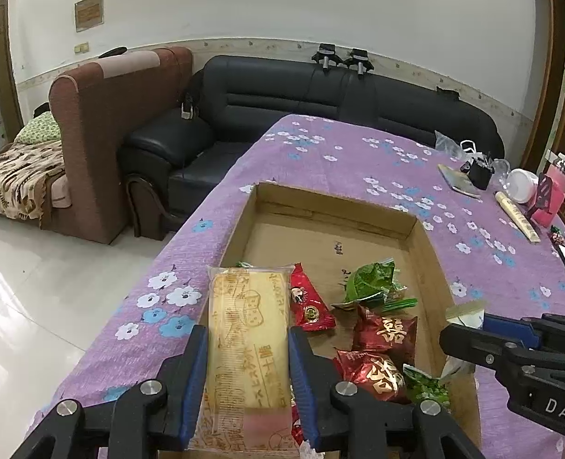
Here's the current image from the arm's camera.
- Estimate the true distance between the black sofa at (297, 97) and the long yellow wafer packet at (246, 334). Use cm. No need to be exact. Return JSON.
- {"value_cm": 149}
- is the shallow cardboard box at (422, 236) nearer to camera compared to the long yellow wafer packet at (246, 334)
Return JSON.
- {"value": false}
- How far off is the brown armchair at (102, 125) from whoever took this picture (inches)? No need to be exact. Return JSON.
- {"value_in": 39}
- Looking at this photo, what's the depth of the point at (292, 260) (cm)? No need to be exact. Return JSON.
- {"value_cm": 28}
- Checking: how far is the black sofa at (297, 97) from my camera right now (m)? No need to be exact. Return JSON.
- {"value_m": 1.40}
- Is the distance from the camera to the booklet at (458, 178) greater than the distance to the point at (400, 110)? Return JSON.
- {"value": false}
